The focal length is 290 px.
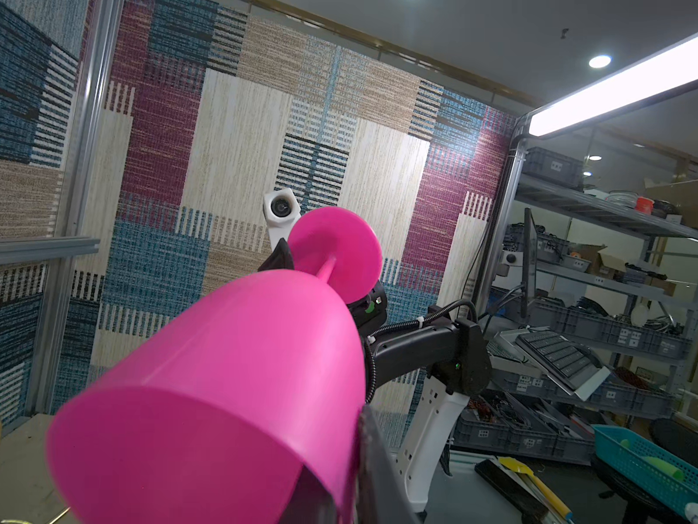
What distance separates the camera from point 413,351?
16.85 inches

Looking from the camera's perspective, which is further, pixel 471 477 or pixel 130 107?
pixel 471 477

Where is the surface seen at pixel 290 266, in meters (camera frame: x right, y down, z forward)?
(-0.043, 0.003, 0.211)

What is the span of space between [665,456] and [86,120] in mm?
2222

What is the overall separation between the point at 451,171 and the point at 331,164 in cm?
32.5

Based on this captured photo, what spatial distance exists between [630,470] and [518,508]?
777 mm

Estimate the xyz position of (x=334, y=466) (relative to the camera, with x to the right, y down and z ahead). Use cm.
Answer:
(-0.3, 4.2, 6.6)

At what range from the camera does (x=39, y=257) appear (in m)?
0.513

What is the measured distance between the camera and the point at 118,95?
642 mm

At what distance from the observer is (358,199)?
0.748 metres

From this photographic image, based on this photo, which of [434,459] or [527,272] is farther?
[527,272]

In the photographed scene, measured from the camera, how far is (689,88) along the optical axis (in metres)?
0.446

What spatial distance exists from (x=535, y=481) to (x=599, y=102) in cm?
93.3

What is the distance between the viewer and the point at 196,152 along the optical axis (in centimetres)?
67.6

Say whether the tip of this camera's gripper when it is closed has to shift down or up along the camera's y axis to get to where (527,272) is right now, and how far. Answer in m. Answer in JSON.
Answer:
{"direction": "up", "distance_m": 0.028}

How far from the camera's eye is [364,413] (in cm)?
8.8

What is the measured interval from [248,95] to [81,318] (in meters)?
0.627

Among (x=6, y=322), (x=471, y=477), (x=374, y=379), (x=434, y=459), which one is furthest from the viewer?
(x=471, y=477)

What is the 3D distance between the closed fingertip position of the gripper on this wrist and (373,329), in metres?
0.308

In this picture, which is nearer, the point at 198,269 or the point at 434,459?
the point at 434,459

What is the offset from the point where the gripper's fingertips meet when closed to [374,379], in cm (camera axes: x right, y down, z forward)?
(3.4, 9.4, 29.0)

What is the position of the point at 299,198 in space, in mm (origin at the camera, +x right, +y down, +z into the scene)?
(-125, -150, 723)

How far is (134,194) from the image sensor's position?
26.40 inches

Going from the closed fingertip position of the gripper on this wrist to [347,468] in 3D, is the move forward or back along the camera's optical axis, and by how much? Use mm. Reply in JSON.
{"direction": "back", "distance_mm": 25}

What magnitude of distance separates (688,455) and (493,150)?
1.515 meters

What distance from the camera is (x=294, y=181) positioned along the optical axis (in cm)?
71.6

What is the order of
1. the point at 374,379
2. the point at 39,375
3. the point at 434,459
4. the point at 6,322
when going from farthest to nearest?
the point at 39,375
the point at 6,322
the point at 434,459
the point at 374,379
